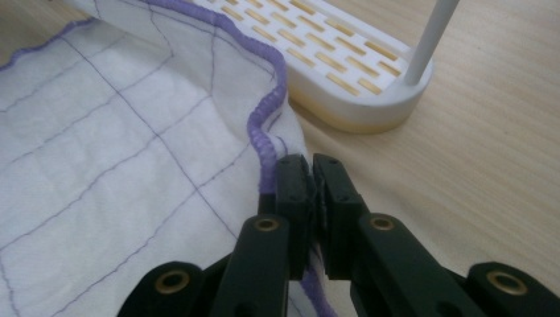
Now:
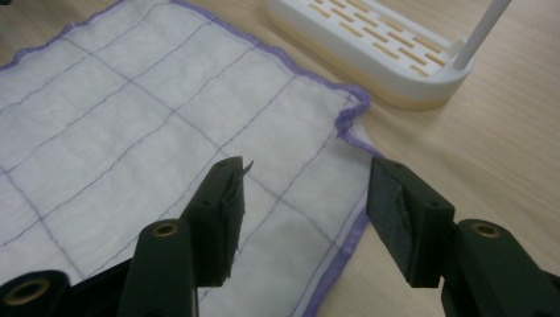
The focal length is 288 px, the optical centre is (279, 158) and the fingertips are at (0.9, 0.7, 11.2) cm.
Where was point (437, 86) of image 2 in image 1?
[385, 108]
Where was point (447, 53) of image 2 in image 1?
[404, 60]
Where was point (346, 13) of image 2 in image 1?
[288, 17]
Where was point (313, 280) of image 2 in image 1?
out of view
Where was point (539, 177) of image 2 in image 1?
[514, 214]
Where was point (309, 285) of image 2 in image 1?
out of view
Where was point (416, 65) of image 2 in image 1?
[366, 78]
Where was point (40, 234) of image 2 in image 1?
out of view
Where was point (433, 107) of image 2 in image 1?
[387, 130]
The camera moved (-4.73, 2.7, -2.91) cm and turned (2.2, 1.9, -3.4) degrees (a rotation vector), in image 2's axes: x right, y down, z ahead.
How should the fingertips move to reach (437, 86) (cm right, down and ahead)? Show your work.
Match in image 1: (385, 108)
Lens distortion: small
With the camera's turn undone = (385, 108) rotated by (-2.2, -1.9, 3.4) degrees = (376, 126)
Shift in x = 376 - 437 = -61 px
Pixels from centre = 376 - 279 = 97 px
Depth = (focal length * move right - pixels from centre * move ahead) / shift = (288 * (-4.73) - 97 * (-2.91)) / (-61) = (-1362.24 - (-282.27)) / (-61) = -1079.97 / (-61) = 17.7 cm
Right of the camera = (x - centre x) * depth / focal length = (437 - 279) * 17.7 / 288 = 9.7 cm
Down from the camera = (y - centre y) * depth / focal length = (86 - 158) * 17.7 / 288 = -4.4 cm
From the fingertips = (right, down, depth) - fingertips = (9.7, -4.4, 17.7) - (0.9, 0.7, 11.2) = (8.8, -5.1, 6.5) cm
Is that point where the fingertips would close? no
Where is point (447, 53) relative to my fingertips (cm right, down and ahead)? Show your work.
Match in image 1: (404, 60)
Lens distortion: small
With the camera's turn undone = (404, 60) rotated by (-2.2, -1.9, 3.4) degrees = (397, 81)
Shift in x = 397 - 447 = -50 px
Pixels from centre = 397 - 279 = 118 px
Depth = (focal length * move right - pixels from centre * move ahead) / shift = (288 * (-4.73) - 118 * (-2.91)) / (-50) = (-1362.24 - (-343.38)) / (-50) = -1018.86 / (-50) = 20.4 cm
Right of the camera = (x - centre x) * depth / focal length = (447 - 279) * 20.4 / 288 = 11.9 cm
Down from the camera = (y - centre y) * depth / focal length = (53 - 158) * 20.4 / 288 = -7.4 cm
From the fingertips = (right, down, depth) - fingertips = (11.9, -7.4, 20.4) - (0.9, 0.7, 11.2) = (11.0, -8.1, 9.2) cm
Is that point where the fingertips would close? no
